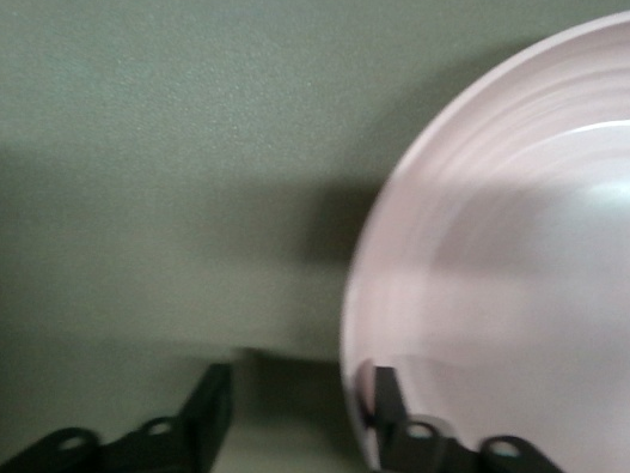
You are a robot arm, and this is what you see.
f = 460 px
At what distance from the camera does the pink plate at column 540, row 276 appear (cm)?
15.7 cm
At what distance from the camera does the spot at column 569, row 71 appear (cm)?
13.6 cm
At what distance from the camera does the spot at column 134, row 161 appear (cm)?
16.4 cm
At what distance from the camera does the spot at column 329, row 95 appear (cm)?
15.8 cm
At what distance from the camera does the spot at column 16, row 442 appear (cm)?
18.3 cm
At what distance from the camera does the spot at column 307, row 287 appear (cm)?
16.8 cm
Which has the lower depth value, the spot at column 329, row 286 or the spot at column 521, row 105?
The spot at column 521, row 105
